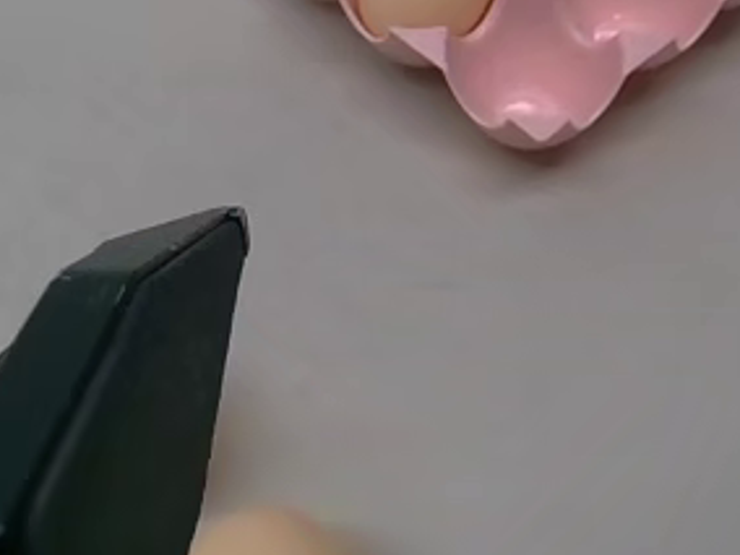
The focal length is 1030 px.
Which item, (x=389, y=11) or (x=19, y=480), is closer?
(x=19, y=480)

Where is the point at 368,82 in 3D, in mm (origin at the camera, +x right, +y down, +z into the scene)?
(0, -55, 289)

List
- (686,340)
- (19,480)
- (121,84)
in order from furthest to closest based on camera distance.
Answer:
1. (121,84)
2. (686,340)
3. (19,480)

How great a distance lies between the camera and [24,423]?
6.7 centimetres

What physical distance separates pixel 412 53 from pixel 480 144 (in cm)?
3.0

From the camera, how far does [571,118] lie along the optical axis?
0.862ft

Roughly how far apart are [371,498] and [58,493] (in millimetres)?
148

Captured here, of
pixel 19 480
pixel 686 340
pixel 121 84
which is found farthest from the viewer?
pixel 121 84

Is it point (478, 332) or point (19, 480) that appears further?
point (478, 332)

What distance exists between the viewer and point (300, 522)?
18.5 cm

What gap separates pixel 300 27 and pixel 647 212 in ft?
0.39

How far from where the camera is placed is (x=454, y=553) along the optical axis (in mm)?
200

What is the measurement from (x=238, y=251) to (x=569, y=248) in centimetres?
15.8

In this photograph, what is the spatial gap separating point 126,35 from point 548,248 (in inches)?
5.47

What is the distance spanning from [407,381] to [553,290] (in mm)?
43

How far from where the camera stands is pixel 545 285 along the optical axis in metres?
0.24

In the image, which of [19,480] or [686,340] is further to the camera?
[686,340]

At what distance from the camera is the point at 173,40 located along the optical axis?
29.9 cm

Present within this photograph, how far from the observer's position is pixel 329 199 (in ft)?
0.85

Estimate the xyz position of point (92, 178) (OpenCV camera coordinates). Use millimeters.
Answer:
(-68, -25, 263)

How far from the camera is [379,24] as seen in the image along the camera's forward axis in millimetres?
271

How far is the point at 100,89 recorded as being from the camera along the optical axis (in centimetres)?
28.4

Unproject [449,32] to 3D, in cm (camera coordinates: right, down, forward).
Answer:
(2.1, -6.4, 26.2)
